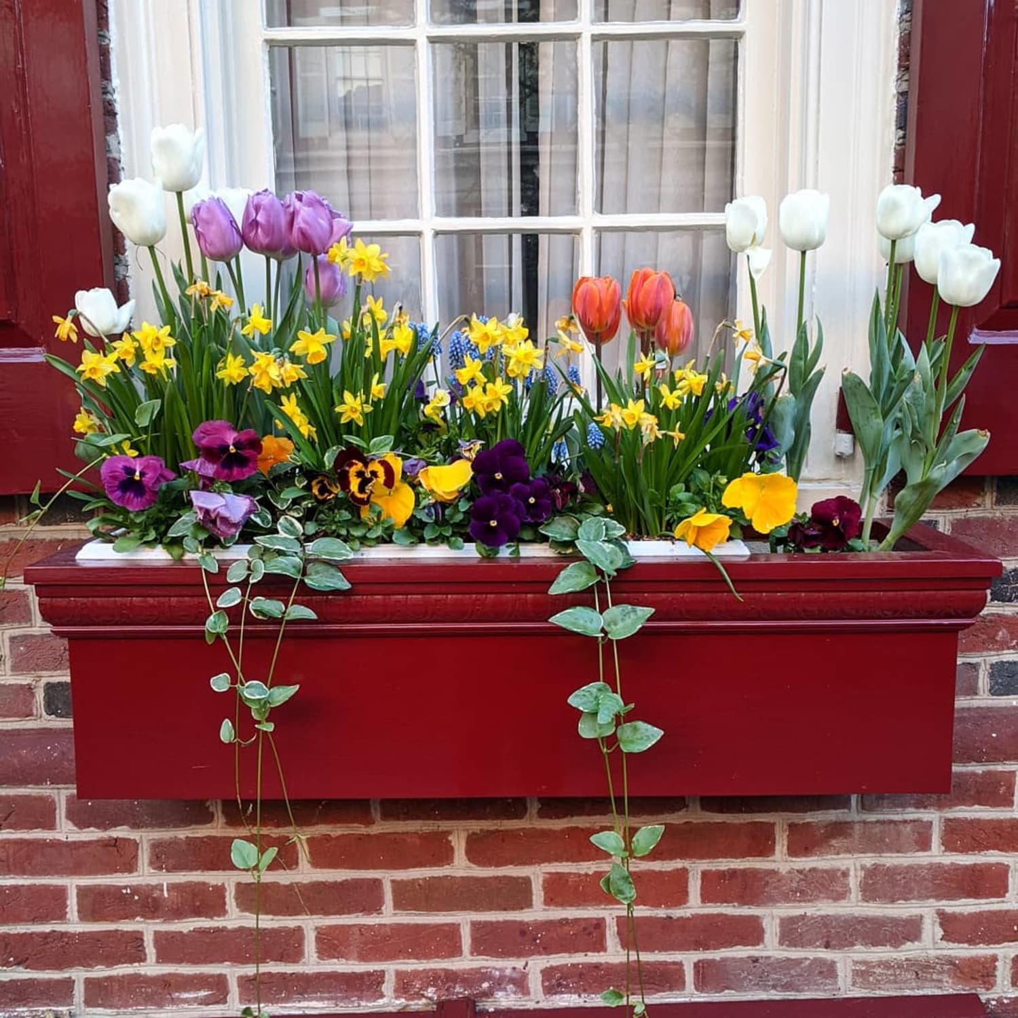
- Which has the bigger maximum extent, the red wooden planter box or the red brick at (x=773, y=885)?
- The red wooden planter box
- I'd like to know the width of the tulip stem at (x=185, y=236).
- 0.01 m
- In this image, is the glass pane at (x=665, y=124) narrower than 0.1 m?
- No
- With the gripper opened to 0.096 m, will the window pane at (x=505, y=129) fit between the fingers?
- No
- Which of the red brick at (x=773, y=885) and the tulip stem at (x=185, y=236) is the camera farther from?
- The red brick
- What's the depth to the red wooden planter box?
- 1.72 m
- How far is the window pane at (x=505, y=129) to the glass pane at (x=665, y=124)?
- 0.23 m
